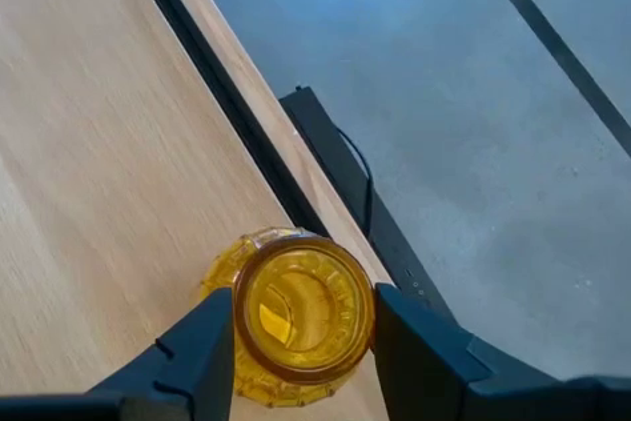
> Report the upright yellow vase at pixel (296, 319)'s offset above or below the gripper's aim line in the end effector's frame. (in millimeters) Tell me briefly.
The upright yellow vase at pixel (296, 319) is 2 millimetres down.
